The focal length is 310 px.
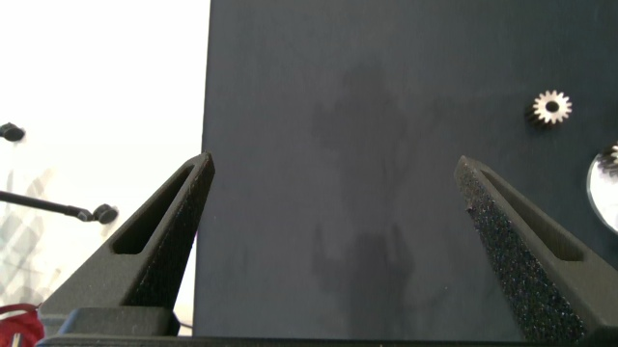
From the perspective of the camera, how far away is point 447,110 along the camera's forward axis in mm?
436

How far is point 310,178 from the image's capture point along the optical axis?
1.508 feet

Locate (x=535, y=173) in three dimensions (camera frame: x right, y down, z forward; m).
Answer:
(0.294, 0.000, 0.403)

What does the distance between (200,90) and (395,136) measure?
32.0 centimetres

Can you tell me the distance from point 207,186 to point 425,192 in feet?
1.205

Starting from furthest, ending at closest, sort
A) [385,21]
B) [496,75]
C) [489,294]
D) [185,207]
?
[385,21]
[496,75]
[489,294]
[185,207]

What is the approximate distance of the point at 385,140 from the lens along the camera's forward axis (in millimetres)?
447

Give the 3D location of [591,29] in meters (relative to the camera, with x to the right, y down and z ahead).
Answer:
(0.378, -0.193, 0.416)

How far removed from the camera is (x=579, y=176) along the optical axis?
0.392m

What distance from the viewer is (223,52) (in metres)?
0.518

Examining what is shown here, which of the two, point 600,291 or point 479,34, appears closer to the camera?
point 600,291

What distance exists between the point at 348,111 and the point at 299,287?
0.264 metres

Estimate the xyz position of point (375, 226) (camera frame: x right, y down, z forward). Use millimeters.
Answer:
(92, 73, 433)

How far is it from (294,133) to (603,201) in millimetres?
404

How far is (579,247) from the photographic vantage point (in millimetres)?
82

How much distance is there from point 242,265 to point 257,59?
1.060 feet

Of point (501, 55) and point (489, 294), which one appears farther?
point (501, 55)

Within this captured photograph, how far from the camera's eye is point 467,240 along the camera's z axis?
0.408 meters

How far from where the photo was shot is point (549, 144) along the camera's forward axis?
405mm

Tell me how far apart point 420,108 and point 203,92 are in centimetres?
34.1

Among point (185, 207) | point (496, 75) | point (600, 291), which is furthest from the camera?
point (496, 75)

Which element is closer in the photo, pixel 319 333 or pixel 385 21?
pixel 319 333

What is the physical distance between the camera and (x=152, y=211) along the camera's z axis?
3.50 inches
